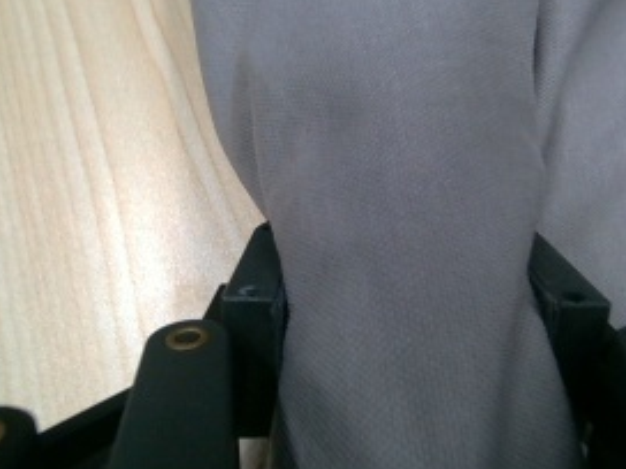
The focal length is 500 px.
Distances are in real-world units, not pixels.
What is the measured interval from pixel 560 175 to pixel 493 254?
3.8 cm

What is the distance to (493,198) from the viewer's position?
7.6 cm

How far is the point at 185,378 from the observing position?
0.063 metres

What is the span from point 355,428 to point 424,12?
0.217 feet

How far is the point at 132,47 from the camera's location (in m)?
0.139

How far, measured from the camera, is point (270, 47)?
0.087 meters

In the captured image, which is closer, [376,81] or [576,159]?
[376,81]

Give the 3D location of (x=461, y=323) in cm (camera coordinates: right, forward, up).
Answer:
(2.1, 7.0, -1.2)

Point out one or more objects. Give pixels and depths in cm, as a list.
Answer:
- cloth [408, 150]: 7.6 cm

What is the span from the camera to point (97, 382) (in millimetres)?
112

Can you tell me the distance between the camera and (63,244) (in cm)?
12.2

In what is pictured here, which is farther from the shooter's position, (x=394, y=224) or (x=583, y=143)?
(x=583, y=143)

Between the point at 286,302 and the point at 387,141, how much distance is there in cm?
2.9

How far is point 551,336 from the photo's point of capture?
0.072 m

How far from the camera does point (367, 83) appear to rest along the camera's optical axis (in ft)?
0.259

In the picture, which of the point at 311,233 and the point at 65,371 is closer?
the point at 311,233

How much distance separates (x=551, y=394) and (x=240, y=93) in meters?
0.074

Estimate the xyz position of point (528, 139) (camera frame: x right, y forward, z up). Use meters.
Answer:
(0.037, 0.083, 0.016)
